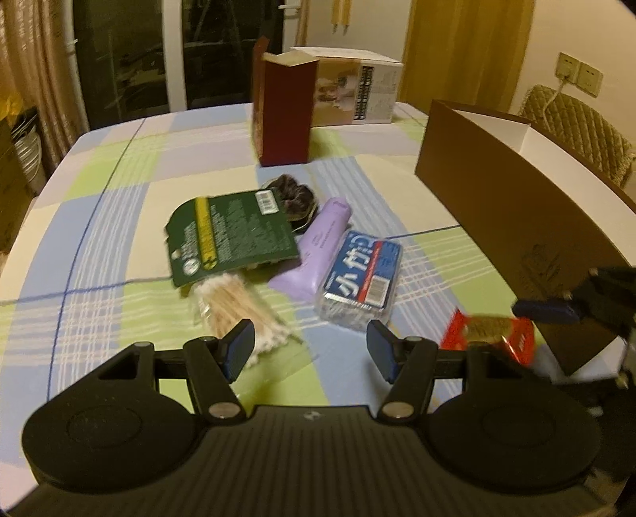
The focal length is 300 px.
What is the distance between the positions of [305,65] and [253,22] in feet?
4.94

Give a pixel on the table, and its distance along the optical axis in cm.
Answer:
[119, 199], 32.0 cm

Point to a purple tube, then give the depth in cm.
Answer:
[318,246], 26.4 cm

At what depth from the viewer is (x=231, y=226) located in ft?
0.84

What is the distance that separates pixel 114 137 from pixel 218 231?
0.42m

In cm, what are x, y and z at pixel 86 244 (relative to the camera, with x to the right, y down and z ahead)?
(-25.5, -1.0, 26.2)

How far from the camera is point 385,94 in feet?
1.64

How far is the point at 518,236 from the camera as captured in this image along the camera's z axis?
9.64 inches

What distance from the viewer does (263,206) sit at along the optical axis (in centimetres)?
27.5

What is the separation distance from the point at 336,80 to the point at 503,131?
300mm

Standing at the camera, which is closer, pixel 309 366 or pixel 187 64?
pixel 309 366

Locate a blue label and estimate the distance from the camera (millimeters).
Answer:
(361,275), 228 millimeters

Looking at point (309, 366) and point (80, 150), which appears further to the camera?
point (80, 150)

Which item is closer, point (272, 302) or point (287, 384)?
point (287, 384)

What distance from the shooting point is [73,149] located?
16.61 inches

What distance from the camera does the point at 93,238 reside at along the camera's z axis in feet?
0.88

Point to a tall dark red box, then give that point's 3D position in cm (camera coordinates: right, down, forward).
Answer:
(284, 114), at (-3.5, -17.3, 34.1)

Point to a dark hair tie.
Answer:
(294, 195)

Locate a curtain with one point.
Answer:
[36, 79]

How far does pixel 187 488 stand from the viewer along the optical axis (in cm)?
3.6

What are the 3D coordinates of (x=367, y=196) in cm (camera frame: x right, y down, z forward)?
(6.7, -7.0, 35.7)

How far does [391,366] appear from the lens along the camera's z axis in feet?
0.33

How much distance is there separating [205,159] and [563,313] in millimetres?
446
